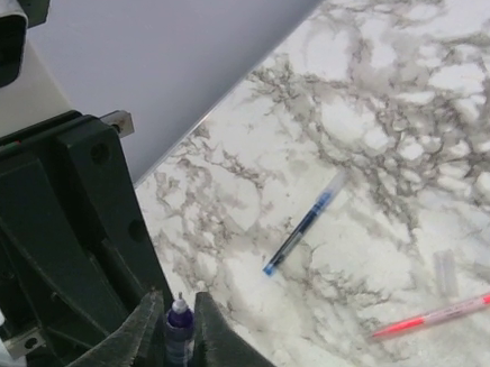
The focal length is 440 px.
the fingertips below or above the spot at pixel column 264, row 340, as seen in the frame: Above
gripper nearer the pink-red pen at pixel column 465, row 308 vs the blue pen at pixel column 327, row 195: The pink-red pen
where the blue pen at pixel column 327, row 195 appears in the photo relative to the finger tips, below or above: Above
